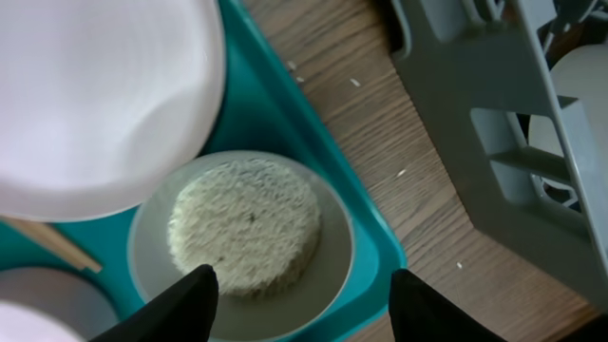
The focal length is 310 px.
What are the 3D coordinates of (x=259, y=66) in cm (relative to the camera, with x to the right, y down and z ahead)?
(-2.6, -6.1, 17.9)

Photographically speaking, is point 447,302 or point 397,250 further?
point 397,250

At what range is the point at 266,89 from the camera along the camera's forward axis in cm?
18.7

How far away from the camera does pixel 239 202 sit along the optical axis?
0.194 metres

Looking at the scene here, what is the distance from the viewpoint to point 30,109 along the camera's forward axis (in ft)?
0.566

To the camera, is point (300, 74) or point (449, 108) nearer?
point (449, 108)

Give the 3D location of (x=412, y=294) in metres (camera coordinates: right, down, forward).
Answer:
(0.027, 0.030, 0.077)

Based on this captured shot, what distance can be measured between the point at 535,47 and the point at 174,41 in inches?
6.54

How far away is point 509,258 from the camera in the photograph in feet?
0.814

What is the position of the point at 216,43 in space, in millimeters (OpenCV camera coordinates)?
(-46, -67, 160)

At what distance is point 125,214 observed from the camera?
0.200 meters

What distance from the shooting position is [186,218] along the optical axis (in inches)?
7.40

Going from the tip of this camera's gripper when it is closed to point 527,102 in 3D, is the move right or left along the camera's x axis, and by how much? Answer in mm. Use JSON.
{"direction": "right", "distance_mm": 84}

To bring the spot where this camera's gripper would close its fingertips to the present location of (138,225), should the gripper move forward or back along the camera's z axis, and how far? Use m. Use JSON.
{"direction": "forward", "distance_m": 0.061}

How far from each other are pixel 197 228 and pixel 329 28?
0.145 m

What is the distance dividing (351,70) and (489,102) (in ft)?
0.271

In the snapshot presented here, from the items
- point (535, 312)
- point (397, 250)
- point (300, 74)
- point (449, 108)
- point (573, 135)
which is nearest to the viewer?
point (573, 135)

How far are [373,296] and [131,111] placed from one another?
209 mm

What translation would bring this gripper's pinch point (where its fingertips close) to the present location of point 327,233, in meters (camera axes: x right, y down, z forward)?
(0.015, 0.006, 0.105)

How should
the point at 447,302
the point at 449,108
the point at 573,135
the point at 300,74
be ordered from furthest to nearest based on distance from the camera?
the point at 300,74, the point at 449,108, the point at 573,135, the point at 447,302

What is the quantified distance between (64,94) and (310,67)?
5.57 inches

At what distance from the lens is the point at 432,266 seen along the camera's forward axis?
24.3cm

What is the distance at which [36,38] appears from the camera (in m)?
0.163

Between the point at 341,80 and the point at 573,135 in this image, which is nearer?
the point at 573,135

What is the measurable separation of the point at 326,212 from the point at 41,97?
0.576 ft

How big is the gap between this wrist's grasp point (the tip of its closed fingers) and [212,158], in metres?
0.089

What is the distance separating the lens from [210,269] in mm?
91
